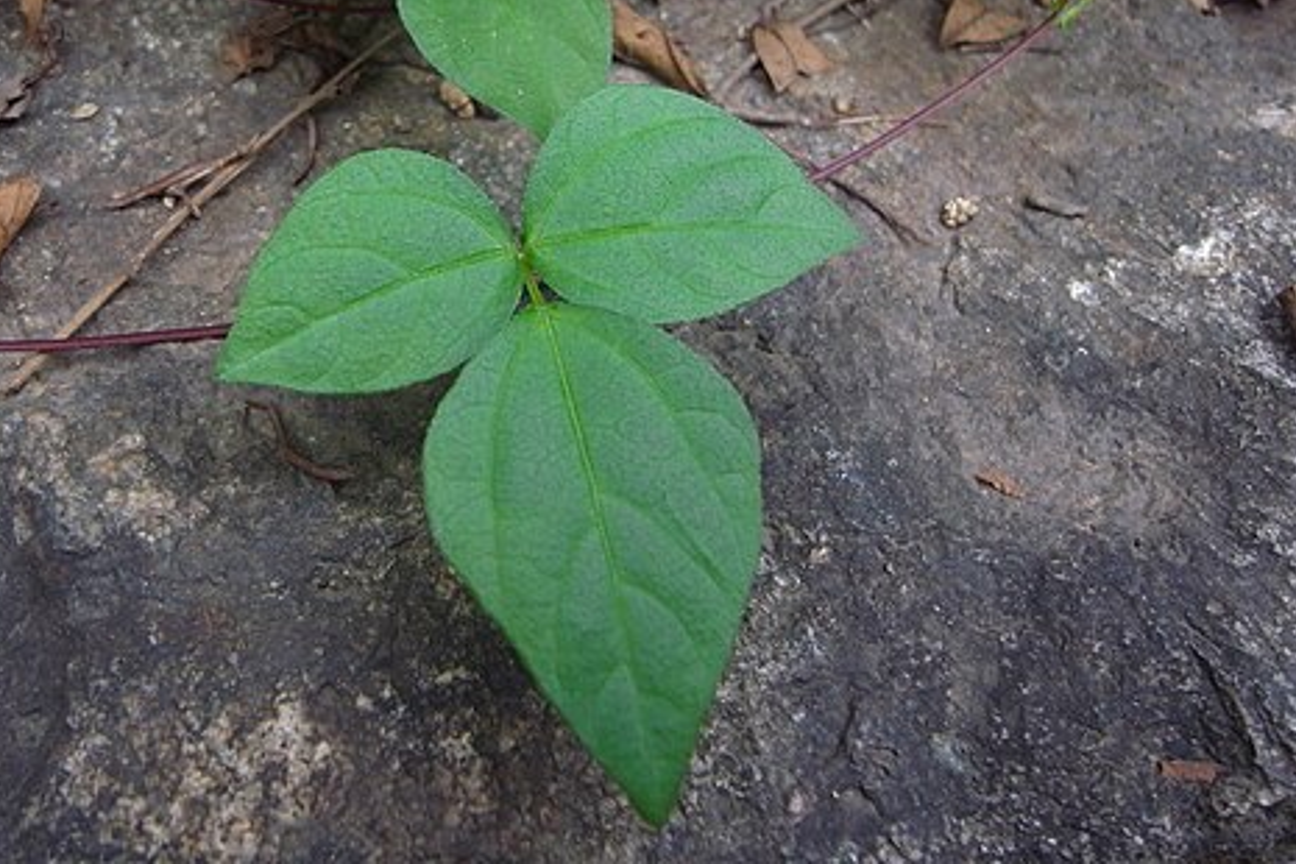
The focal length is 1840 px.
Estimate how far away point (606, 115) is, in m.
0.242
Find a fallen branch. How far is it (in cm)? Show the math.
Position in the image: (199, 202)
Endpoints: (4, 388), (394, 32)
Apparent size = √((394 − 4)² + (388 − 32)²) = 528 px
Actual size ≈ 8.1 cm
Distance from the camera = focal length × actual size ÷ apparent size = 1840 × 8.1 ÷ 528 = 28.2 cm
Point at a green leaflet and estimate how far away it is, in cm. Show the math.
Position in the image: (603, 528)
Endpoints: (547, 305), (664, 818)
Apparent size = √((664 − 547)² + (818 − 305)²) = 526 px
Actual size ≈ 6.1 cm
Distance from the camera = focal length × actual size ÷ apparent size = 1840 × 6.1 ÷ 526 = 21.3 cm
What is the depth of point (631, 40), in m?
0.302
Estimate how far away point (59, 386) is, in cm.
25.9
